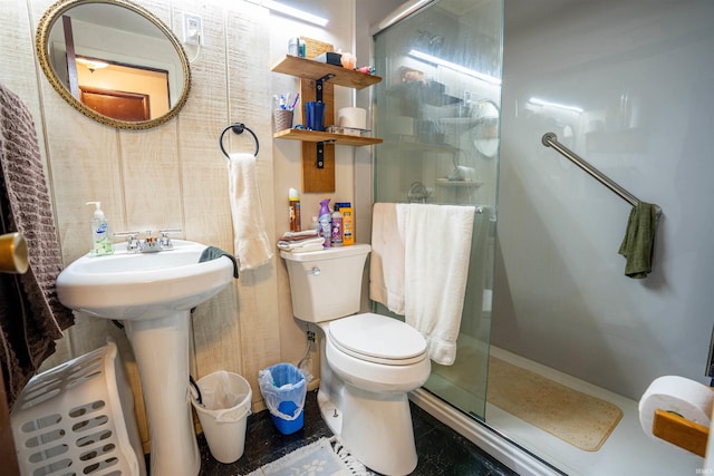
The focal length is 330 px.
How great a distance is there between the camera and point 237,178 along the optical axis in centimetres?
133

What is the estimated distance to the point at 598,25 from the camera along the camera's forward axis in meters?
1.66

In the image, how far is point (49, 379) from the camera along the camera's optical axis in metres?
0.98

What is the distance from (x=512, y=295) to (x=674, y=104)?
124cm

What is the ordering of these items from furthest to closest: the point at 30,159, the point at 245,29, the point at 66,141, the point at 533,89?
the point at 533,89 → the point at 245,29 → the point at 66,141 → the point at 30,159

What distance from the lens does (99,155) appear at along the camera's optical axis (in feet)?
3.77

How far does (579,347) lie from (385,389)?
1336mm

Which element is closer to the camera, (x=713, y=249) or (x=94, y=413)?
(x=94, y=413)

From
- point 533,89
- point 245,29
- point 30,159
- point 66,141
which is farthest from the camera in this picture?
point 533,89

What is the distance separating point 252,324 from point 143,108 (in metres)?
0.98

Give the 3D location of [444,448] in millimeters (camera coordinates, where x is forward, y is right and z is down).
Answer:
(1354, 363, 875)

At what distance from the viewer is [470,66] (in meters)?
1.32

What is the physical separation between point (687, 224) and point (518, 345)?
3.50 feet

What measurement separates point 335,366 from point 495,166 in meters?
0.97

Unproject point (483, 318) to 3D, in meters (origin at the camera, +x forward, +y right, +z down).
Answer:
(1.36, 0.53, 0.33)

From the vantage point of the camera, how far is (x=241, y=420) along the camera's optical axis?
1239 mm

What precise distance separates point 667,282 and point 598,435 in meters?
0.77

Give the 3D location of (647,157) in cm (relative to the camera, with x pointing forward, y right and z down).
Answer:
(155, 138, -38)

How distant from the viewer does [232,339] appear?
1.46 meters

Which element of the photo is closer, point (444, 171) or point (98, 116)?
point (98, 116)

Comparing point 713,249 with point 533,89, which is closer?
point 713,249

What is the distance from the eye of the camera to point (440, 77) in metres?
1.46

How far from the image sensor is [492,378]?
1811mm
